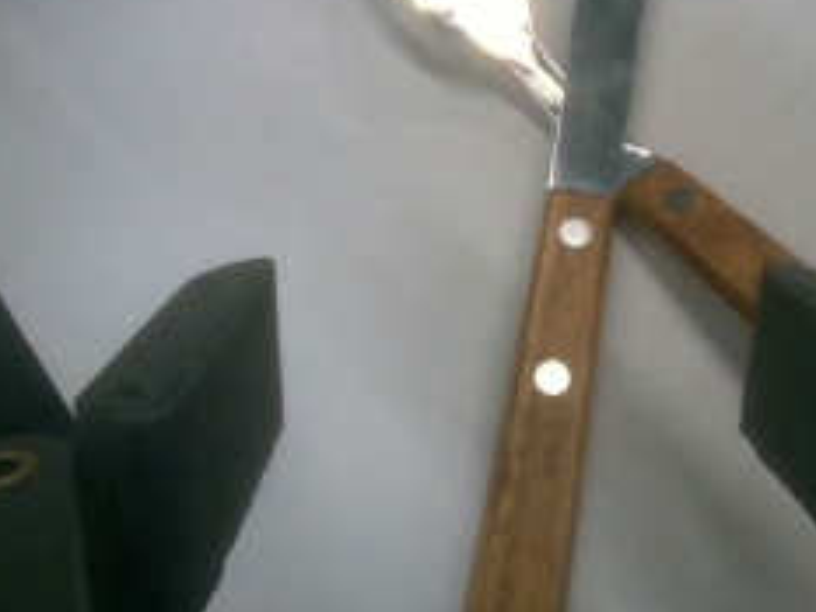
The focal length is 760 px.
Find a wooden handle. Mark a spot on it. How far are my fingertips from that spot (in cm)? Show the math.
Where the fingertips would meet: pixel (504, 300), depth: about 11.2 cm
Wooden handle: pixel (523, 543), depth: about 12.0 cm
Forward = object depth - fingertip depth = 12.0 - 11.2 = 0.8 cm
Right of the fingertips: about 0.4 cm
Down from the fingertips: about 3.9 cm
Total distance = sqrt(forward^2 + right^2 + down^2) = sqrt(0.8^2 + 0.4^2 + 3.9^2) = 4.0 cm
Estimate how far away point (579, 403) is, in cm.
12.7
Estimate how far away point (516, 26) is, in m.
0.162
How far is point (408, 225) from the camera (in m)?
0.159
